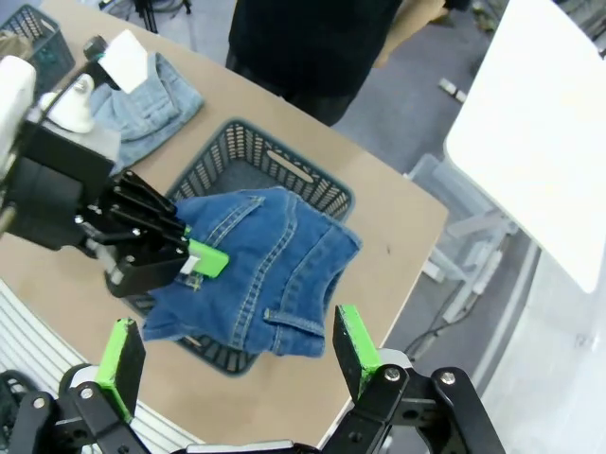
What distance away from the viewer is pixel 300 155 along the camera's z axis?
1.552 ft

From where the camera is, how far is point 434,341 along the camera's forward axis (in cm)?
150.1

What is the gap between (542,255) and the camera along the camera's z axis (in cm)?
158.0

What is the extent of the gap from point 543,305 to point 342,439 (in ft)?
5.828

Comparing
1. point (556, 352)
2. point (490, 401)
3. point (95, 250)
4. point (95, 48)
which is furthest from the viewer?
point (490, 401)

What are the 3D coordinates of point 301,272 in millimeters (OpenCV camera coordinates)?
(-1, 35, 312)

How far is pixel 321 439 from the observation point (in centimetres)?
51.7

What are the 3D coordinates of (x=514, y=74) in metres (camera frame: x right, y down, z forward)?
(0.599, -0.451, 0.766)

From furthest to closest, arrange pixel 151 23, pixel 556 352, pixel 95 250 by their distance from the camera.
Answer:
pixel 151 23 > pixel 556 352 > pixel 95 250

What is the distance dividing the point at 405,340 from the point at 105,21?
5.386 feet

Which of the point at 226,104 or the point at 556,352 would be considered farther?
the point at 556,352

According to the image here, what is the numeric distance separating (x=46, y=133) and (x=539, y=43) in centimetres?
131.3

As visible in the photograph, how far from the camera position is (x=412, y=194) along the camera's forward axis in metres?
0.623

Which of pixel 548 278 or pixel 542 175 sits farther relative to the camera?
pixel 548 278

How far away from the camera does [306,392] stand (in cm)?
53.0

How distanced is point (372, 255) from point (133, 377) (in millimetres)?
517

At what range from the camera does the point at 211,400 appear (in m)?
0.507

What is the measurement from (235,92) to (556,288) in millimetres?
1640

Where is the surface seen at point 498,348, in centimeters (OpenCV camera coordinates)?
(99.0, 57.8, 147.6)

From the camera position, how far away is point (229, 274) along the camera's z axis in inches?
11.21

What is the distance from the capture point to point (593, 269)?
67.2 centimetres

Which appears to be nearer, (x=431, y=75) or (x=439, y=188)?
(x=439, y=188)

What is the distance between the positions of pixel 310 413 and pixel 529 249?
172.3 centimetres
